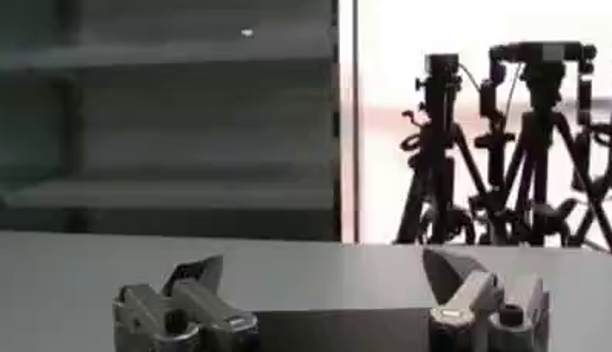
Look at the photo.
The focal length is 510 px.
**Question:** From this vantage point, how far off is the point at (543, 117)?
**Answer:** Estimated at 1.28 m.

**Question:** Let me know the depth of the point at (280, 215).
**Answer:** Around 1.59 m.

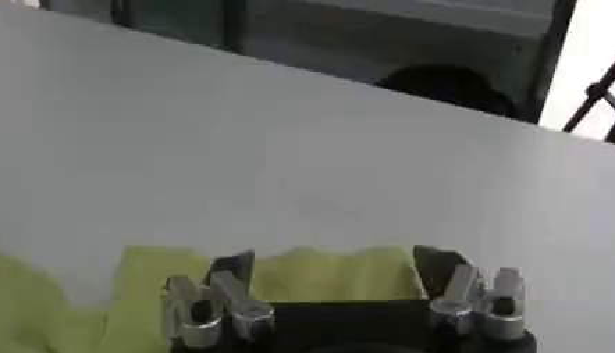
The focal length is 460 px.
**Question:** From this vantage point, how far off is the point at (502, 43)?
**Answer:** Estimated at 1.12 m.

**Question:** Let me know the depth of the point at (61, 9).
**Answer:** Around 1.85 m.

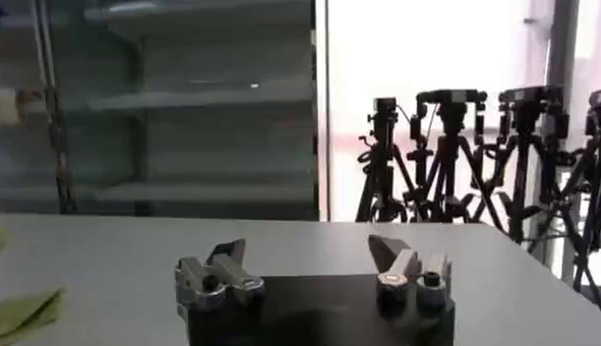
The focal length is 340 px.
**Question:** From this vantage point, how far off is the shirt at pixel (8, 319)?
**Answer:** Estimated at 0.38 m.

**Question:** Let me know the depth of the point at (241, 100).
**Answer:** Around 1.21 m.

